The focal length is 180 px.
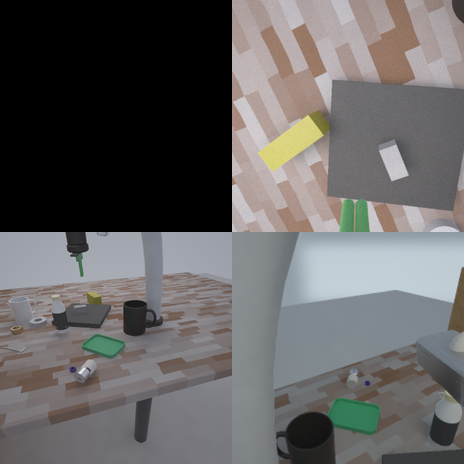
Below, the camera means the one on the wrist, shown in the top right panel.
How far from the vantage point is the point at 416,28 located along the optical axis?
27.8cm

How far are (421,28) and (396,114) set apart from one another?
141 mm

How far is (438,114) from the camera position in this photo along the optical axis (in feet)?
0.901

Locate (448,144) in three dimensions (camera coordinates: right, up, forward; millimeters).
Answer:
(161, -45, 279)

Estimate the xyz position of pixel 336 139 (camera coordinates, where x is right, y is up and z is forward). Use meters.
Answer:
(-0.019, -0.039, 0.306)

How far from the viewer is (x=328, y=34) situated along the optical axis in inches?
11.81

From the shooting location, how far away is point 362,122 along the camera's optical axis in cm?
29.5

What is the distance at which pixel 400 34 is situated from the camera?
283 millimetres

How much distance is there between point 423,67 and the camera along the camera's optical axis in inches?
11.25

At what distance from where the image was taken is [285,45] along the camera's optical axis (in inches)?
12.35

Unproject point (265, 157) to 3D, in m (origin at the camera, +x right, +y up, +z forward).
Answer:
(-0.129, -0.065, 0.295)

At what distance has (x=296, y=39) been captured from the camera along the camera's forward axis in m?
0.309

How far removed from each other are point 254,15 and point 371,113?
0.832 ft

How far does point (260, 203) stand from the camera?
0.373 meters
